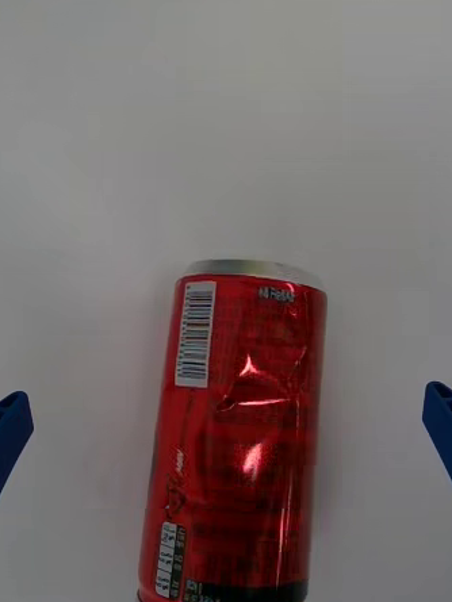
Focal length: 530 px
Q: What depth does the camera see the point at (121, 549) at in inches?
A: 7.7 inches
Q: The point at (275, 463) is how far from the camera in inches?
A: 6.2 inches
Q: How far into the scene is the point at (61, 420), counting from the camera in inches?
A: 8.0 inches
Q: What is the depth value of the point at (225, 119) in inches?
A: 8.9 inches
